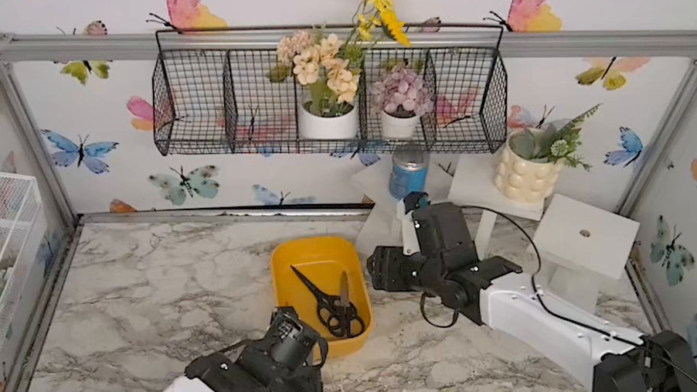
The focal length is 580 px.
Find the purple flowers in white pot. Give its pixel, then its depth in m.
(400, 96), 0.900 m
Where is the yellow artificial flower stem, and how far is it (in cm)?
(379, 10), 83.3 cm
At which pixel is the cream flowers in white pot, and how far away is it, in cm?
(326, 72), 82.3 cm
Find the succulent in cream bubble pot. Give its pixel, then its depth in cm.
(531, 161), 87.8 cm
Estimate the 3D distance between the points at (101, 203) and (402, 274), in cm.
72.3
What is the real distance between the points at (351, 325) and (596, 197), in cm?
61.4
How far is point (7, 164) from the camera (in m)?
1.056
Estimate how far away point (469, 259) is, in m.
0.752
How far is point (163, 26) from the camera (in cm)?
95.4
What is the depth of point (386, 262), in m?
0.847
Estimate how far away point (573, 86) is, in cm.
105.1
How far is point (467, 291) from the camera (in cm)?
69.5
